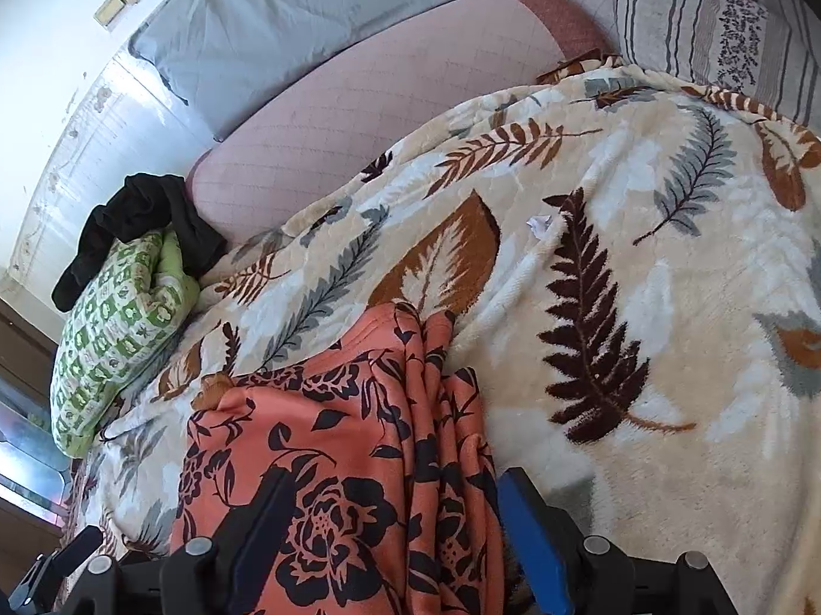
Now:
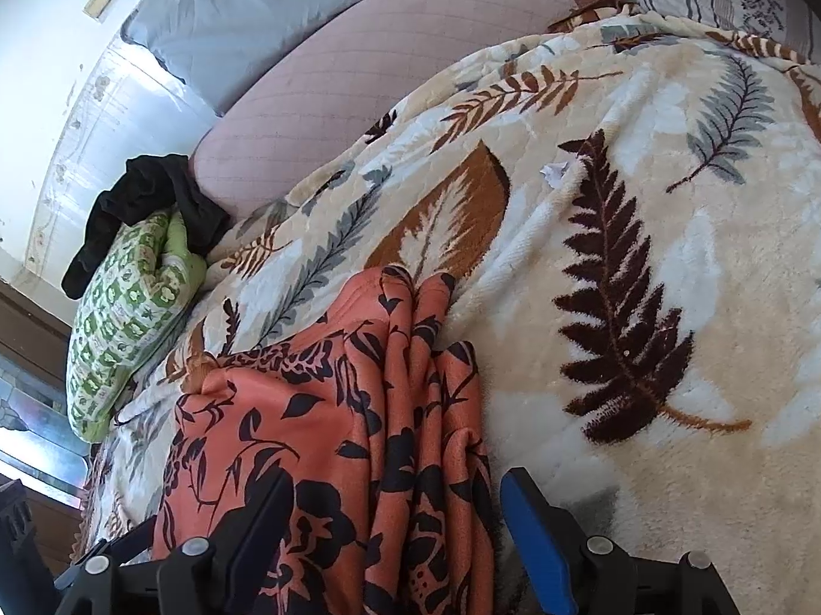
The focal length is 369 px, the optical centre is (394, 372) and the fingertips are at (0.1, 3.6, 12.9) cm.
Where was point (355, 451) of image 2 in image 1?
[391, 453]
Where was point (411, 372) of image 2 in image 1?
[428, 391]
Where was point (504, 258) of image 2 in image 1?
[498, 300]
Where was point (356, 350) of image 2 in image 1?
[383, 373]
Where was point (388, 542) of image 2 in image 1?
[426, 520]
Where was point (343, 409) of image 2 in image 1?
[370, 421]
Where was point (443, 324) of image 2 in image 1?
[448, 353]
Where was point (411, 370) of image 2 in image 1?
[428, 390]
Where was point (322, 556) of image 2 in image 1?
[369, 536]
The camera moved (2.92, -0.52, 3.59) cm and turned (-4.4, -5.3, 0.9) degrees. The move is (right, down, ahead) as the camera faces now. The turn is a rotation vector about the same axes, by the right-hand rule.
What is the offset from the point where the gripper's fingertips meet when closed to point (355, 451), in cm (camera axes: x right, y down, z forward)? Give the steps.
In image 1: (391, 453)
Lens distortion: small
With the camera's turn undone = (391, 453) rotated by (4.4, 5.3, -0.9) degrees = (426, 424)
Parallax in x = 426 - 355 = 71 px
Pixels from centre = 426 - 394 = 32 px
Depth = (focal length * move right - pixels from centre * move ahead) / parallax = (369 * 2.92 - 32 * 3.59) / 71 = (1077.48 - 114.88) / 71 = 962.6 / 71 = 13.6 cm
Right of the camera = (x - centre x) * depth / focal length = (355 - 394) * 13.6 / 369 = -1.4 cm
Down from the camera = (y - centre y) * depth / focal length = (451 - 372) * 13.6 / 369 = 2.9 cm
Offset = (right, down, depth) - fingertips = (-1.4, 2.9, 13.6) - (0.1, 3.6, 12.9) = (-1.5, -0.7, 0.7) cm
Between the fingers? maybe
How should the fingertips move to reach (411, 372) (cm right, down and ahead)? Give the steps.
In image 1: (428, 391)
Lens distortion: small
With the camera's turn undone = (428, 391) rotated by (4.4, 5.3, -0.9) degrees = (463, 362)
Parallax in x = 463 - 411 = 52 px
Pixels from centre = 463 - 394 = 69 px
Depth = (focal length * move right - pixels from centre * move ahead) / parallax = (369 * 2.92 - 69 * 3.59) / 52 = (1077.48 - 247.71) / 52 = 829.77 / 52 = 16.0 cm
Right of the camera = (x - centre x) * depth / focal length = (411 - 394) * 16.0 / 369 = 0.7 cm
Down from the camera = (y - centre y) * depth / focal length = (372 - 372) * 16.0 / 369 = 0.0 cm
Offset = (right, down, depth) - fingertips = (0.7, 0.0, 16.0) - (0.1, 3.6, 12.9) = (0.6, -3.6, 3.1) cm
Between the fingers? no
